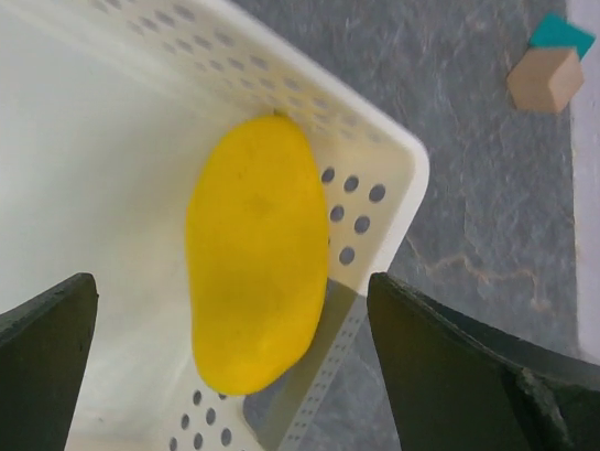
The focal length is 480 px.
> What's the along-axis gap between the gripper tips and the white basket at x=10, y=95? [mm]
76
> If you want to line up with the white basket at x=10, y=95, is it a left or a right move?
left
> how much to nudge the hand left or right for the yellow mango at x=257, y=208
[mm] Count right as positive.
+9
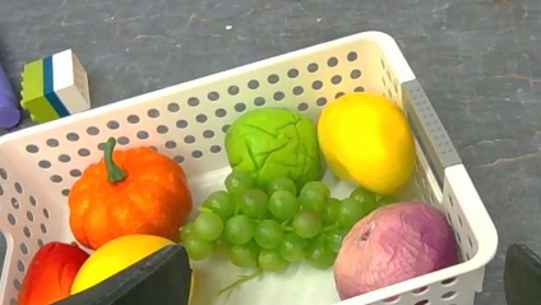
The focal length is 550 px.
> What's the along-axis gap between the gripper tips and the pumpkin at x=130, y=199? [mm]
142
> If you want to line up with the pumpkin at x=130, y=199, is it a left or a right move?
left
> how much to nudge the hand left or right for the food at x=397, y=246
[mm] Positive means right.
+25
